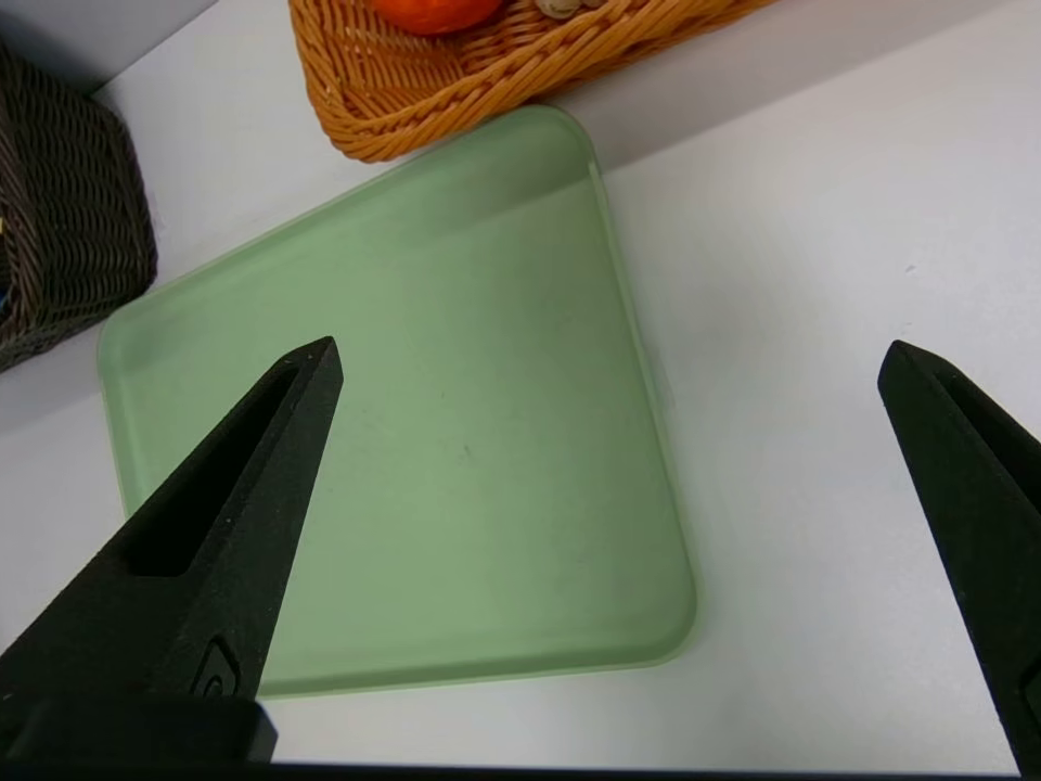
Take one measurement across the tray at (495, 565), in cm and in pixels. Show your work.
Physical size ≈ 27.3 cm
Edges: (328, 205), (445, 679)
Apparent size = √((445 − 328)² + (679 − 205)²) = 488 px
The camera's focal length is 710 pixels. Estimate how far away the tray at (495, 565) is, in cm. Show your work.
Depth = focal length × physical size ÷ apparent size = 710 × 27.3 ÷ 488 = 39.7 cm
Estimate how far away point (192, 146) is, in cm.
46.2
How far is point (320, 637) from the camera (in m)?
0.416
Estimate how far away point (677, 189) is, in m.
0.320
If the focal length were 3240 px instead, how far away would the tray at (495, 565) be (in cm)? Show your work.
Depth = focal length × physical size ÷ apparent size = 3240 × 27.3 ÷ 488 = 181.3 cm
